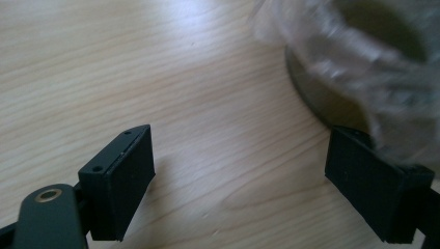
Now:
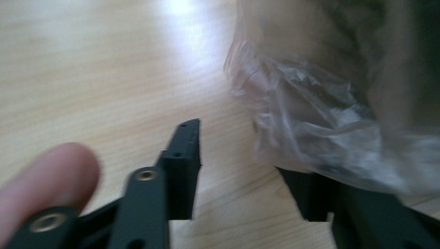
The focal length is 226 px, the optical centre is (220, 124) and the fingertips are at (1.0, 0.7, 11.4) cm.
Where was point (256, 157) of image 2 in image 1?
[291, 120]
